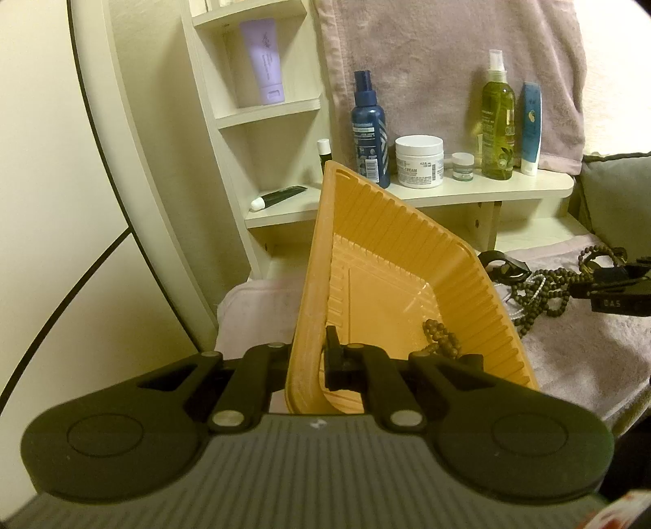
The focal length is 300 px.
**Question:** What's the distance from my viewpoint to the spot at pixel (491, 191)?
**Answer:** Maybe 0.329m.

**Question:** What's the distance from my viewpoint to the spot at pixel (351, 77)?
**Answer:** Maybe 0.328m.

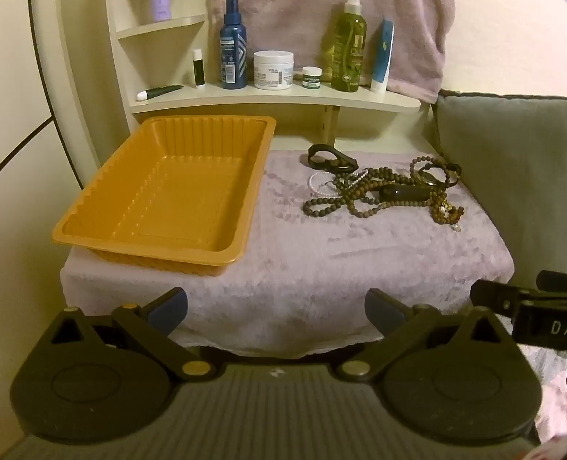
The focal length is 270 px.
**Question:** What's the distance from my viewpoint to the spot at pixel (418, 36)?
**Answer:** Maybe 0.339m.

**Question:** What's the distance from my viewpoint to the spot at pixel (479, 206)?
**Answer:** Maybe 0.355m.

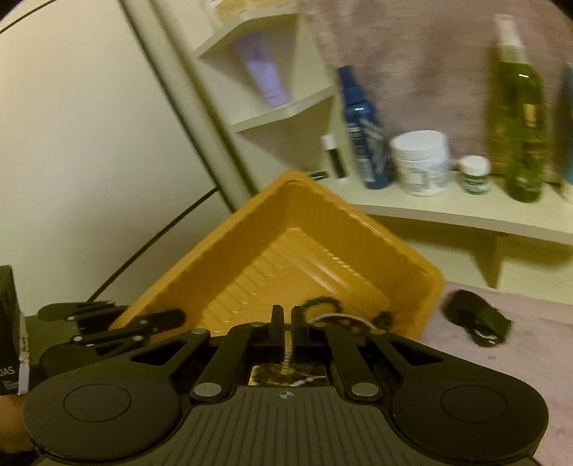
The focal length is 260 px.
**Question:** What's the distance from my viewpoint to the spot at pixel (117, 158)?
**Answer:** Maybe 0.421m.

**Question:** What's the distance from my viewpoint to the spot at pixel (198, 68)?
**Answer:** Maybe 0.297m.

